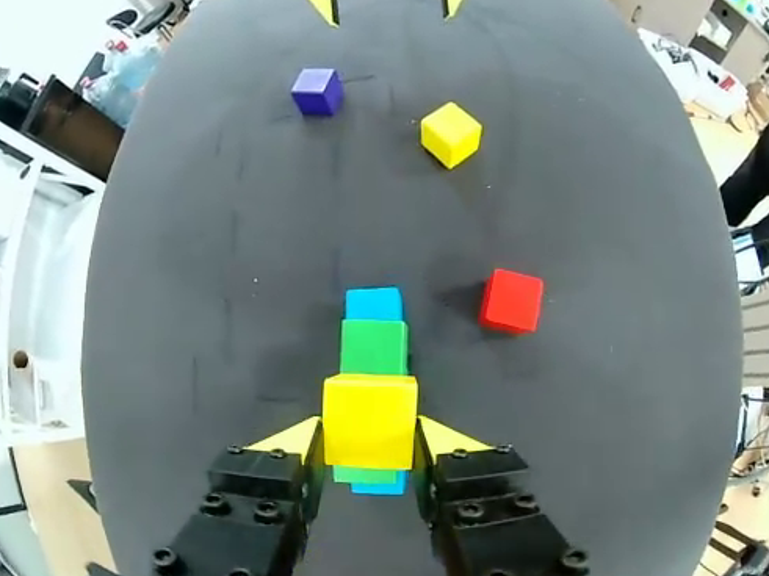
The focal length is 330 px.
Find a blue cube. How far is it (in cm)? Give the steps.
Pixel: (371, 304)
Opposite edges: (346, 303), (401, 303)
Size in pixels = 401 - 346 = 55 px
True size ≈ 3.1 cm
Depth = focal length × true size / size in pixels = 330 × 3.1 / 55 = 18.6 cm
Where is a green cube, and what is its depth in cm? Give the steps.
Pixel: (375, 345)
Opposite edges: (342, 346), (408, 348)
Size in pixels = √((408 - 342)² + (348 - 346)²) = 66 px
True size ≈ 3.1 cm
Depth = focal length × true size / size in pixels = 330 × 3.1 / 66 = 15.5 cm
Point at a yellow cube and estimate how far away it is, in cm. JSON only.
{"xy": [368, 410], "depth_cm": 10.4}
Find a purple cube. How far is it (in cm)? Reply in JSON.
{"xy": [315, 90], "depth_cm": 22.1}
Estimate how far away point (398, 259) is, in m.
0.219
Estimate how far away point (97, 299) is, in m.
0.267
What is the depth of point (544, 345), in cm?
19.4
